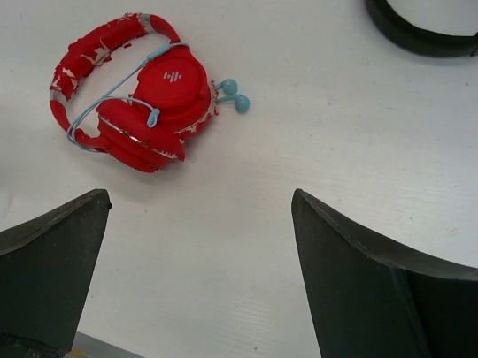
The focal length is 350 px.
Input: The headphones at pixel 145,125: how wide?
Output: Roughly 0.148 metres
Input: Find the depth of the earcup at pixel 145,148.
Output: Roughly 0.307 metres
